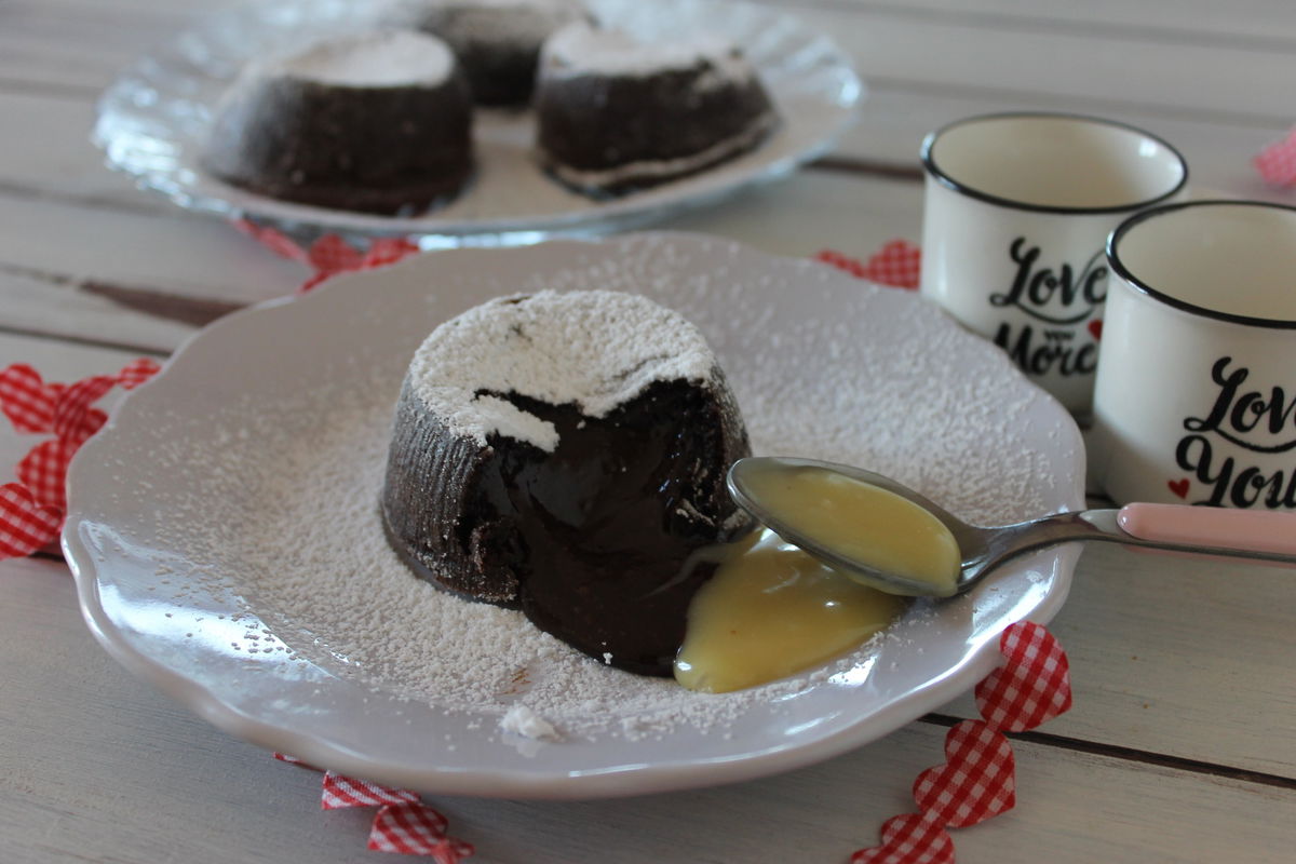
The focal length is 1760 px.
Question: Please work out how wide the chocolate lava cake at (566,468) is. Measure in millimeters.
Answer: ~75 millimeters.

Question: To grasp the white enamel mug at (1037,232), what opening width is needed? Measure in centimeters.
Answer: ~5.7 centimeters.

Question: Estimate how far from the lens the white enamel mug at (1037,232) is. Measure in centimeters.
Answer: ~37.5 centimeters.

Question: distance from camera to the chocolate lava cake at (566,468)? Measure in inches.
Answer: ~14.2 inches.

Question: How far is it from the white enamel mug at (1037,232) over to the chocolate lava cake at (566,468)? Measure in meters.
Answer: ~0.113 meters.

